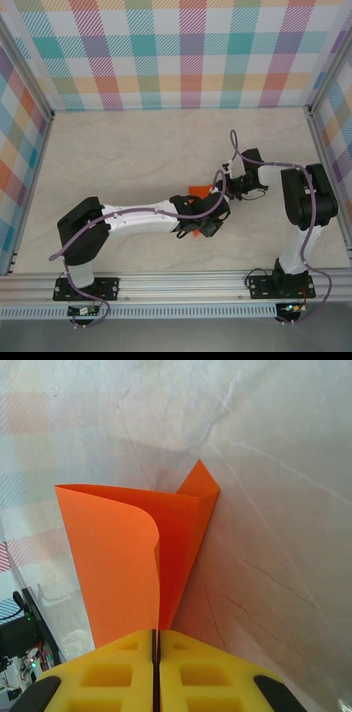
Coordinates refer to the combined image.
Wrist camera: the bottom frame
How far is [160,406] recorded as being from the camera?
0.102 metres

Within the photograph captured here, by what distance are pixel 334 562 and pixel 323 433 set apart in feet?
0.094

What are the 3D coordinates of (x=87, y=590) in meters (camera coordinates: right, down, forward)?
(-0.045, 0.028, 0.143)

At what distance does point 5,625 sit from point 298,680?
52.1 cm

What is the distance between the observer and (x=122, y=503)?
0.098m

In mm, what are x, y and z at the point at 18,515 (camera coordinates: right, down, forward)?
(-238, -31, 415)

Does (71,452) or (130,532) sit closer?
(130,532)

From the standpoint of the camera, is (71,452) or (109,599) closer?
(109,599)

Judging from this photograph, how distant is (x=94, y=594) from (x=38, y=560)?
0.891 ft

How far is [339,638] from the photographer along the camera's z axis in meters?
0.072

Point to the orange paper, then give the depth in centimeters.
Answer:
[119, 558], 11.3 centimeters

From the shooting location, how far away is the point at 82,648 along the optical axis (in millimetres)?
296

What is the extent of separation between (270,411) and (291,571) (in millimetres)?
41

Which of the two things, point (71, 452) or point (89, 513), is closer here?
point (89, 513)

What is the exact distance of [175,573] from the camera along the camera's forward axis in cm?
10.1

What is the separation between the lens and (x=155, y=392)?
10.2 centimetres

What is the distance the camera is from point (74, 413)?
161 millimetres

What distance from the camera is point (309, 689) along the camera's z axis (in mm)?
83
